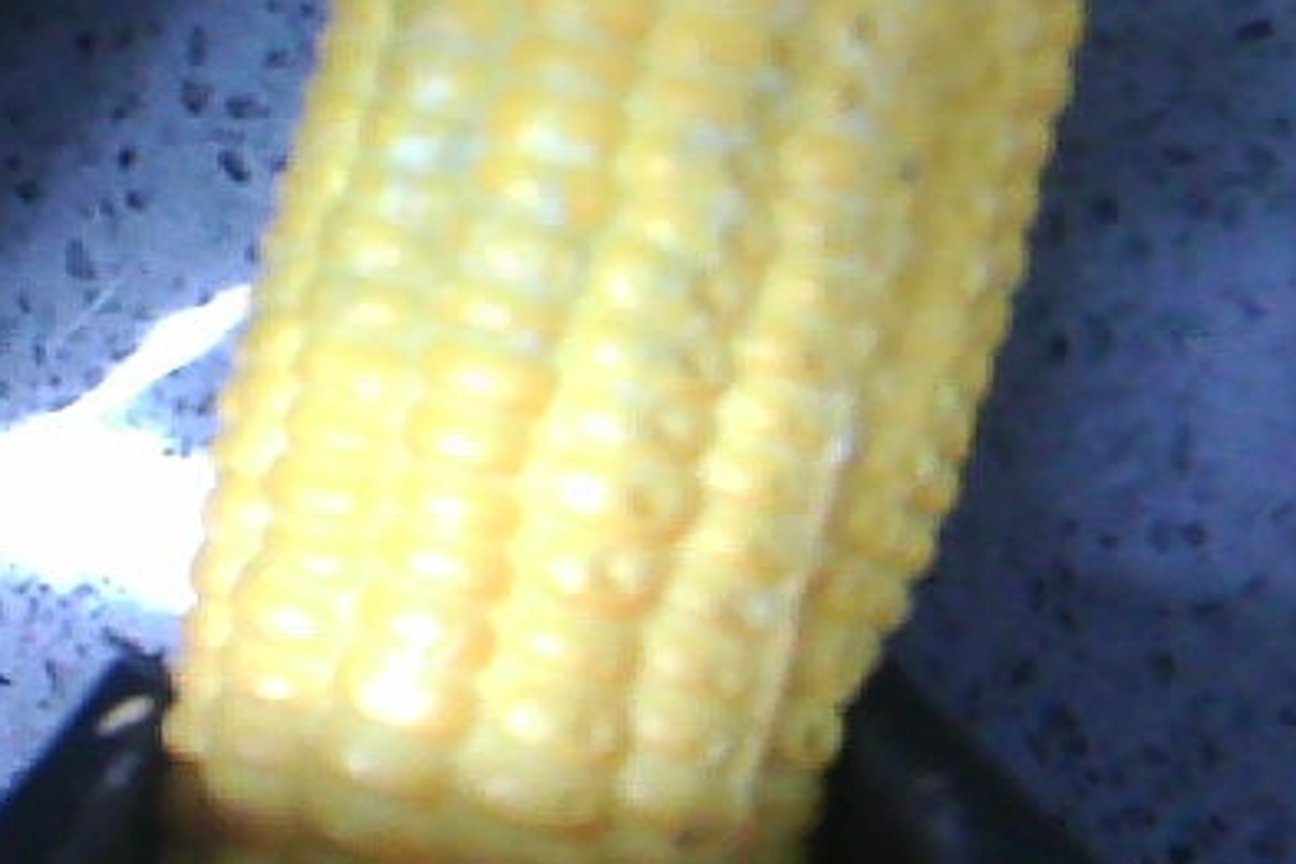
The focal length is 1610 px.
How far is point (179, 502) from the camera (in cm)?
13.9
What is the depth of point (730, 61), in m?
0.09
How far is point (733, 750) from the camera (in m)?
0.09
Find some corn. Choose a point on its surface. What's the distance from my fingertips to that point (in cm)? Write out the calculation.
Where the fingertips would meet: pixel (454, 760), depth ≈ 11.7 cm
Corn: pixel (648, 242), depth ≈ 9.0 cm
Forward = object depth - fingertip depth = 9.0 - 11.7 = -2.7 cm
Right of the fingertips ≈ 1.1 cm
Down from the fingertips ≈ -3.6 cm
Total distance = √(forward² + right² + down²) = √((-2.7)² + 1.1² + (-3.6)²) = 4.6 cm
